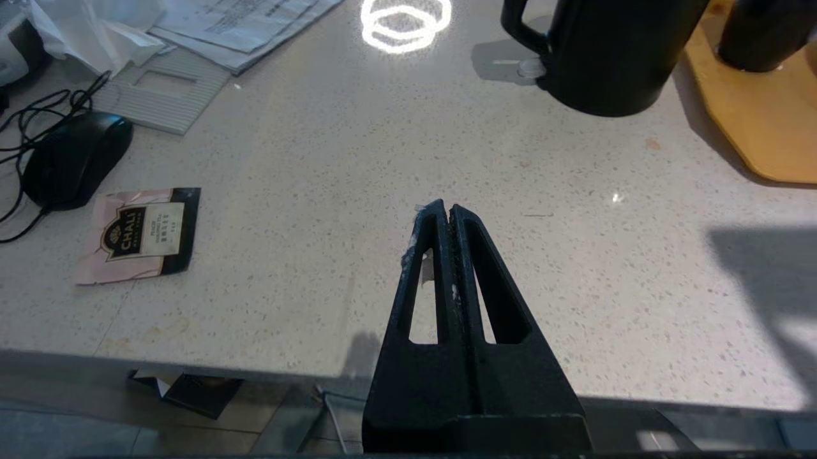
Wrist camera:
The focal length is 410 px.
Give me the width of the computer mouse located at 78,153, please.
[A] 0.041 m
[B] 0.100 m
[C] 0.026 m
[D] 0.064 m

D

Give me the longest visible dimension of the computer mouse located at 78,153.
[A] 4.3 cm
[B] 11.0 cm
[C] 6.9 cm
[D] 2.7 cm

B

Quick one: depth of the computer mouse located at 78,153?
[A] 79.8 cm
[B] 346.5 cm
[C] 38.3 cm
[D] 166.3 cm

C

